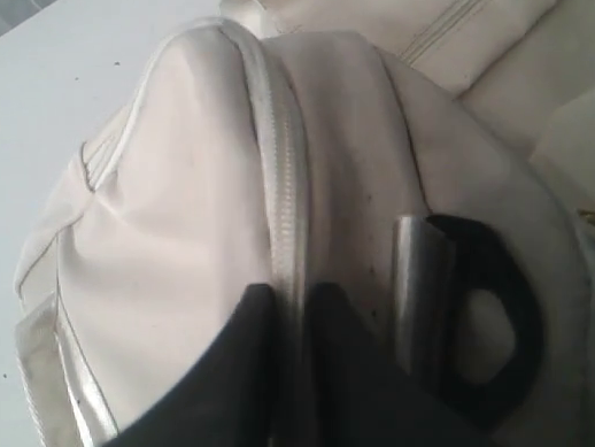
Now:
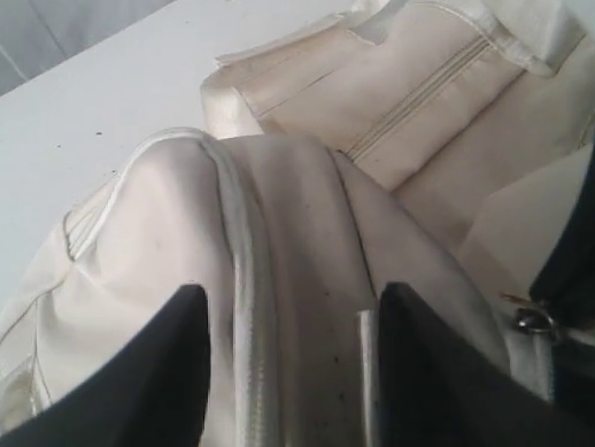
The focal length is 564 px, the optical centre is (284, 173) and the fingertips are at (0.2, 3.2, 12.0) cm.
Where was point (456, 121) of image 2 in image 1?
[512, 29]
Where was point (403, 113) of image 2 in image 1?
[451, 21]
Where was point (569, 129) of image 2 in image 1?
out of view
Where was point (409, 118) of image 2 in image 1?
[458, 28]
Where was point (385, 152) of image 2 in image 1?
[431, 67]
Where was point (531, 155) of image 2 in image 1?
out of view
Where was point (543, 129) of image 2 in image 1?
out of view
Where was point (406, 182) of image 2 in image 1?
[455, 101]
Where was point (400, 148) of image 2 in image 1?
[448, 63]
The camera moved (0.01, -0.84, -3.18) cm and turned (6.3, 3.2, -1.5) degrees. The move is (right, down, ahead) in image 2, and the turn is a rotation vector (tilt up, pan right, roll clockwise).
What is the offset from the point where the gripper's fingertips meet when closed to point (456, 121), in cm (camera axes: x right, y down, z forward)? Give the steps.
Same point in image 1: (512, 29)
Lens distortion: small
With the camera's turn undone = (512, 29) rotated by (-6.3, -3.2, 1.5) degrees = (475, 101)
Disparity in y = 101 − 121 = -20 px
Pixels from centre = 101 − 173 = -72 px
Depth = (focal length × move down − pixels from centre × move ahead) ÷ disparity = (564 × (-0.84) − (-72) × (-3.18)) ÷ (-20) = (-473.76 − 228.96) ÷ (-20) = -702.72 ÷ (-20) = 35.1 cm
Right of the camera = (x − centre x) × depth ÷ focal length = (456 − 284) × 35.1 ÷ 564 = 10.7 cm
Down from the camera = (y − centre y) × depth ÷ focal length = (121 − 173) × 35.1 ÷ 564 = -3.2 cm
Offset = (right, down, depth) − fingertips = (10.7, -3.2, 35.1) − (0.2, 3.2, 12.0) = (10.5, -6.4, 23.1) cm
If I closed now, would that point be between the fingertips? no
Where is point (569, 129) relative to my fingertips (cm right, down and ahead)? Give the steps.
Same point in image 1: out of view, so can't triangulate
Estimated depth ≈ 32.3 cm
Right of the camera ≈ 16.1 cm
Down from the camera ≈ -2.5 cm
Offset = (right, down, depth) − fingertips = (16.1, -2.5, 32.3) − (0.2, 3.2, 12.0) = (15.9, -5.7, 20.3) cm
If I closed now, would that point be between the fingertips? no
